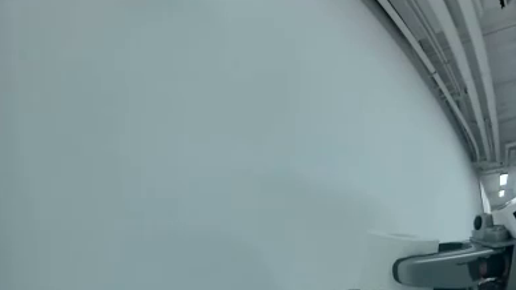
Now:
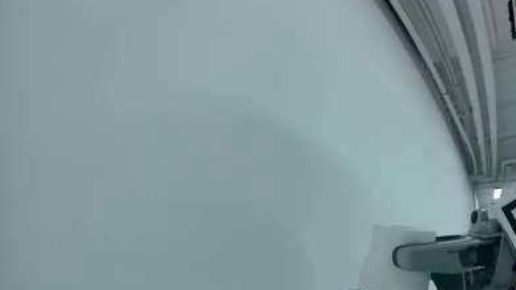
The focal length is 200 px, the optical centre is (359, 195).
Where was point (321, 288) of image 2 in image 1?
out of view
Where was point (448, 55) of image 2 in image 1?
[433, 31]
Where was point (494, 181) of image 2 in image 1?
[498, 167]
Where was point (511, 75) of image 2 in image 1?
[506, 50]
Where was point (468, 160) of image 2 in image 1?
[469, 145]
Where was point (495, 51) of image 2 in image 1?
[484, 23]
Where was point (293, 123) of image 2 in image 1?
[201, 104]
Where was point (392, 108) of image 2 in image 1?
[361, 85]
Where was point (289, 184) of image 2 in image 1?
[190, 174]
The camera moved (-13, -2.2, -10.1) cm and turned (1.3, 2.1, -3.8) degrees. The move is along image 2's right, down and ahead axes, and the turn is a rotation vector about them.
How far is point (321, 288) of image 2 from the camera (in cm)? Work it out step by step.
In image 1: out of view, so can't triangulate
Depth ≈ 35.3 cm
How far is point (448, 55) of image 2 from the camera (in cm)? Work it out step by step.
In image 1: (433, 31)
Lens distortion: too large to triangulate
Depth ≈ 128.7 cm
